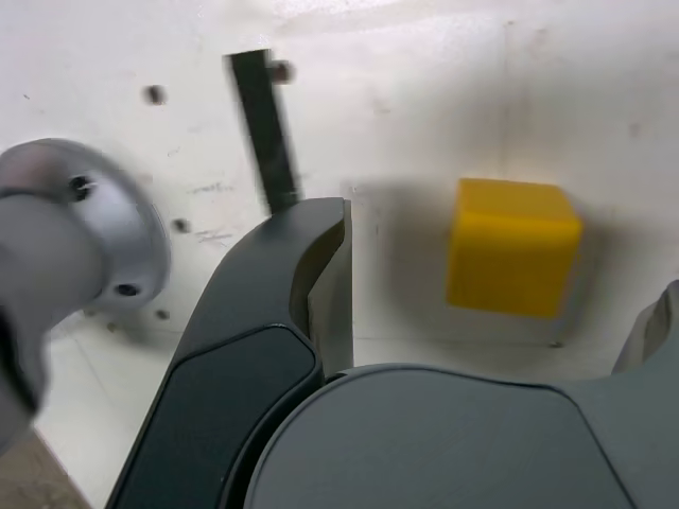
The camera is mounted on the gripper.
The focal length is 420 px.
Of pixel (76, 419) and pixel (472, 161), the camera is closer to pixel (472, 161).
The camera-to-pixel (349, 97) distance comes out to 170 mm.
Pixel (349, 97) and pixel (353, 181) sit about 36 mm from each other.
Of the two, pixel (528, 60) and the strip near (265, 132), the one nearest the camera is pixel (528, 60).
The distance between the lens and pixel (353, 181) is 187 mm.
